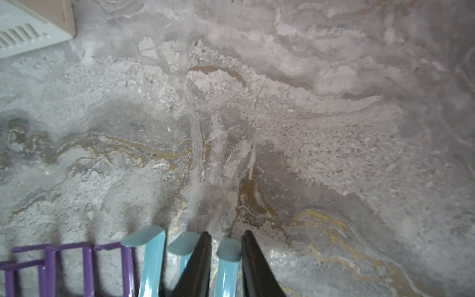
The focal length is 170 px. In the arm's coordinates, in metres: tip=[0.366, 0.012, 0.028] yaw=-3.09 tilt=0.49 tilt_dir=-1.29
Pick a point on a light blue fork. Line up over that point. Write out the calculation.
Light blue fork: pixel (227, 265)
Going straight down, the gripper lands at: (232, 225)
Error right in the picture ≈ -0.003 m
Error up in the picture ≈ -0.024 m
Picture right, in the arm's axes = (cos(yaw), sin(yaw)) = (cos(-3.09), sin(-3.09)) = (-0.999, -0.052)
Picture up, in the arm's axes = (-sin(yaw), cos(yaw)) = (0.052, -0.999)
Move = error right × picture right + error up × picture up = -0.003 × (-0.999, -0.052) + (-0.024) × (0.052, -0.999) = (0.002, 0.024) m
New position = tip + move = (0.366, 0.012) + (0.002, 0.024) = (0.368, 0.036) m
Distance to move = √(0.002² + 0.024²) = 0.024 m
Already lined up (within 0.02 m)? 0.024 ≥ 0.02, so no
